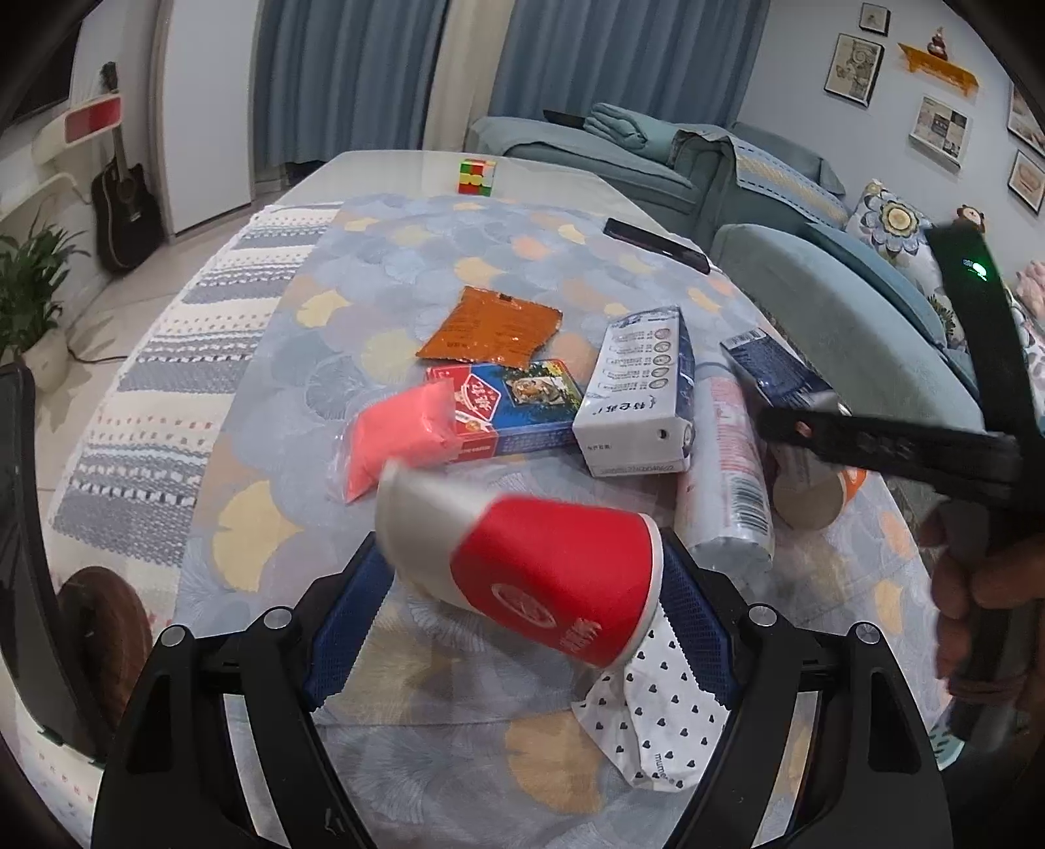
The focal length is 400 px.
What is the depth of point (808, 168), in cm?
125.4
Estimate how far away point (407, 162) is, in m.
0.70
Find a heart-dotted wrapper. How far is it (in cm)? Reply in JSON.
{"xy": [659, 718], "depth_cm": 12.9}
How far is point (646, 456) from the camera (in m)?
0.20
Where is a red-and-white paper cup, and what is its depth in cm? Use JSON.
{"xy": [522, 574], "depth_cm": 9.5}
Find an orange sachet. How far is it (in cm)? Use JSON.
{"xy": [494, 326], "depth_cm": 28.5}
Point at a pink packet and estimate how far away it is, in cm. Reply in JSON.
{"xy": [398, 445], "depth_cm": 17.5}
